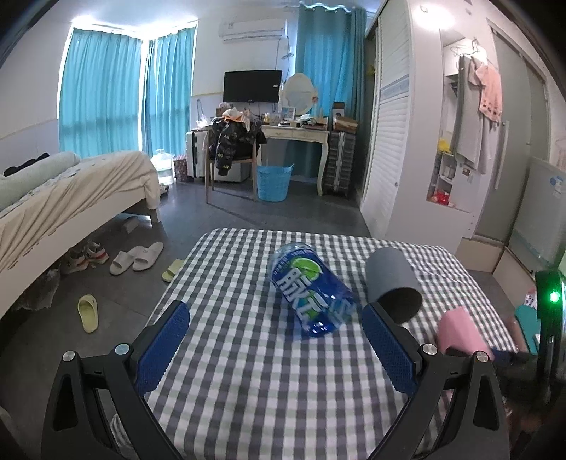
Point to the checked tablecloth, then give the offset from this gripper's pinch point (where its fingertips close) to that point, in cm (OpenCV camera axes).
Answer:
[248, 372], offset (-2.7, 9.6, 6.0)

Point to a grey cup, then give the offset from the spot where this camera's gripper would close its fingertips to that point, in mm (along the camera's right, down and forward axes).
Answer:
(393, 283), offset (138, 13, 93)

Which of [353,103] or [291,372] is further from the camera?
[353,103]

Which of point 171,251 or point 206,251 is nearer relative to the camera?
point 206,251

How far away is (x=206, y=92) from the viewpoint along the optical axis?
232.3cm

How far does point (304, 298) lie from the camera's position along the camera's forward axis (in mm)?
220

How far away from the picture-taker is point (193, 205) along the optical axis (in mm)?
1904

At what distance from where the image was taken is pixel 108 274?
38.48 inches

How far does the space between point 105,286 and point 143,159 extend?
2.891ft

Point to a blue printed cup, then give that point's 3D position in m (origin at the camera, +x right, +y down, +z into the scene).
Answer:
[311,294], at (0.037, 0.052, 0.214)

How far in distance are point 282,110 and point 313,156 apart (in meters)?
0.67

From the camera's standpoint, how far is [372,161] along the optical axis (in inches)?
66.86

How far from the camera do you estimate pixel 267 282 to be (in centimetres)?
31.3

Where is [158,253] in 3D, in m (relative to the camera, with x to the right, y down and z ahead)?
(-0.703, 0.066, 1.182)

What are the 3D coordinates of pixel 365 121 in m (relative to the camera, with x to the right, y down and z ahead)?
(1.019, -1.373, 2.034)

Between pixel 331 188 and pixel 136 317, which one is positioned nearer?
pixel 136 317

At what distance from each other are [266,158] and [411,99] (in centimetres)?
198.7

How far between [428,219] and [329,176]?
1.32 m

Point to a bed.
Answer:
(71,198)

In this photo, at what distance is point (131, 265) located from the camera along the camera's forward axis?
1071 mm

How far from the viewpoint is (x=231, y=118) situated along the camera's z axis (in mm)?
1450
